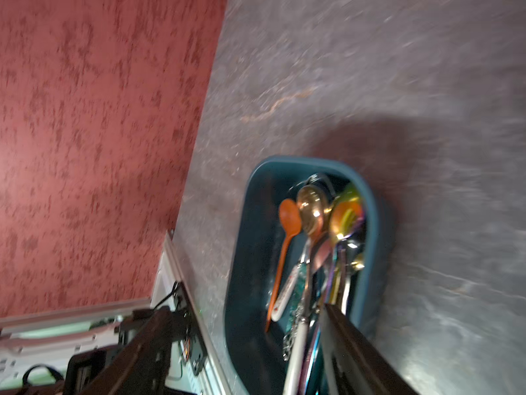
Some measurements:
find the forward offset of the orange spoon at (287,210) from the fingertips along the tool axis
~18.0 centimeters
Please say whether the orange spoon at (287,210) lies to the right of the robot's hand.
yes
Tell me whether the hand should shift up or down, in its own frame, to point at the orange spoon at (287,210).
down
